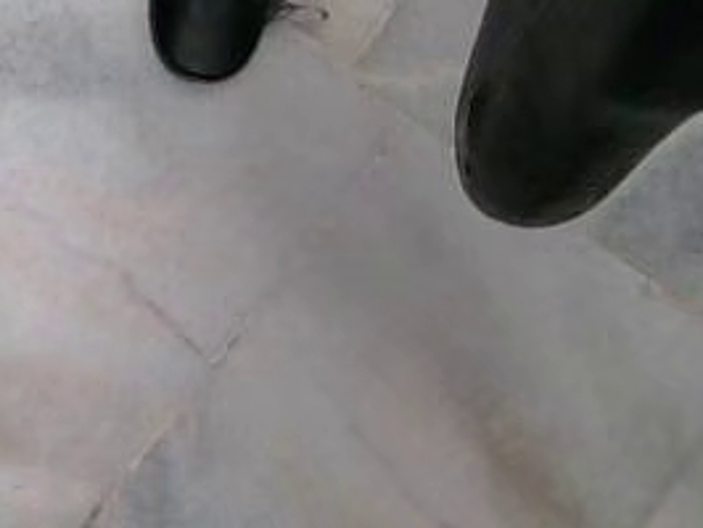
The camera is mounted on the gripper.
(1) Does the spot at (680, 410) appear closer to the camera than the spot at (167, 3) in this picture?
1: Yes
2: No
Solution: 2: No
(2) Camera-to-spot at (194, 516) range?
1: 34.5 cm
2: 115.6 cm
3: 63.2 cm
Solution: 3: 63.2 cm
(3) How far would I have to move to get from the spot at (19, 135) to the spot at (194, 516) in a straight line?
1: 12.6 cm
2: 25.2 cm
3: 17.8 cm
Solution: 2: 25.2 cm
